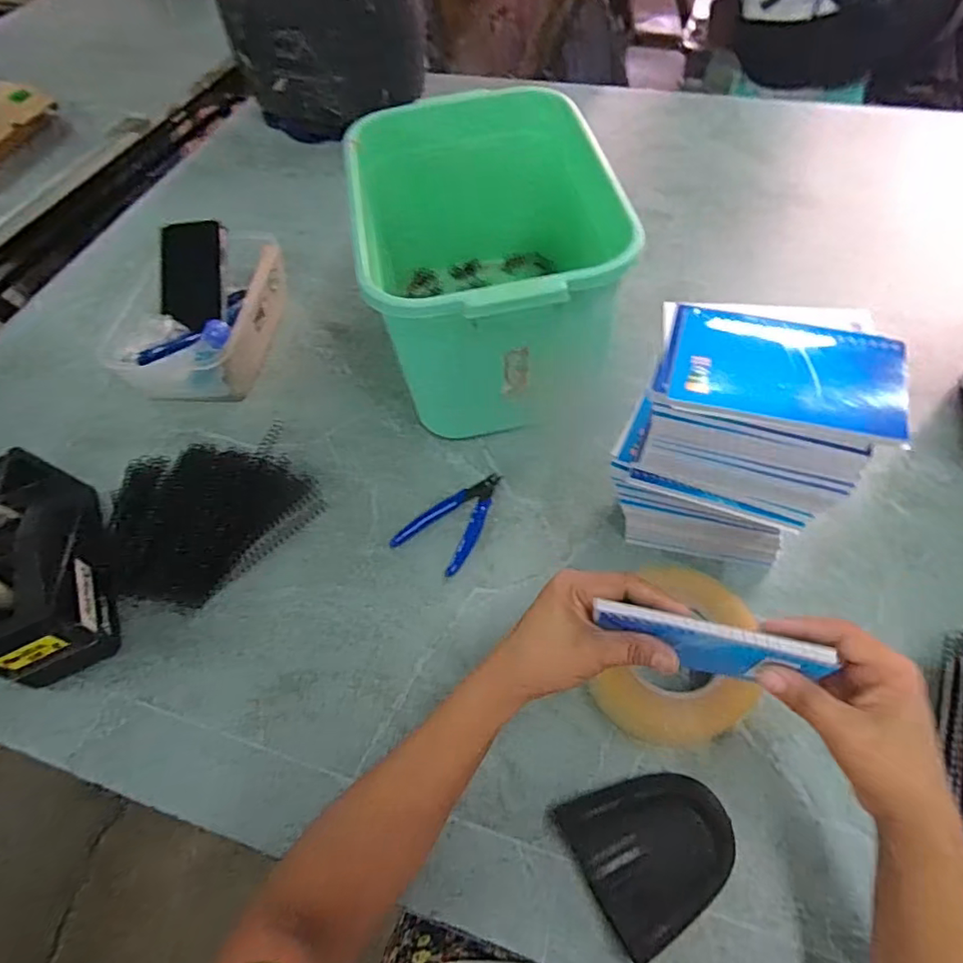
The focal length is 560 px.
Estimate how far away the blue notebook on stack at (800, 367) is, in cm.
33.6
